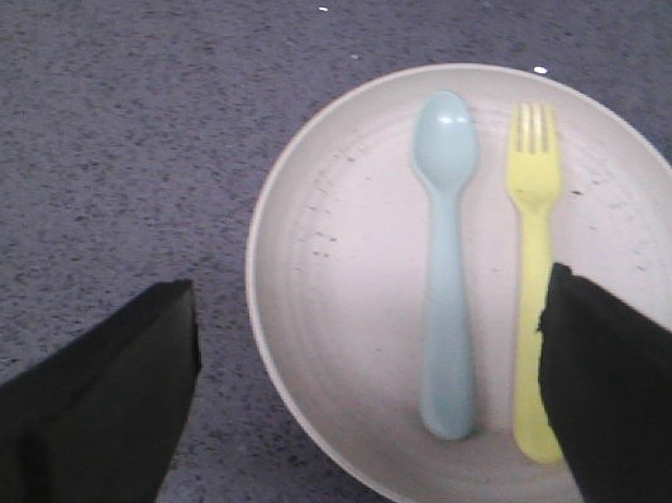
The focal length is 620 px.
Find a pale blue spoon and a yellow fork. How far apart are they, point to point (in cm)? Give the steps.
Pale blue spoon: at (446, 266), depth ≈ 28.6 cm
Yellow fork: at (534, 266), depth ≈ 27.9 cm
Gap in the image plane ≈ 3.9 cm
Depth gap = 28.6 − 27.9 = 0.7 cm
Total distance = √(gap in the image plane² + depth gap²) = √(3.9² + 0.7²) = 4.0 cm
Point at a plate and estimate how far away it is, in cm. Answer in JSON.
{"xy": [338, 278], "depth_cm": 29.0}
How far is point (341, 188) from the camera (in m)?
0.307
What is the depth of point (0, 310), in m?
0.287
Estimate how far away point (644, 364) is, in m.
0.081
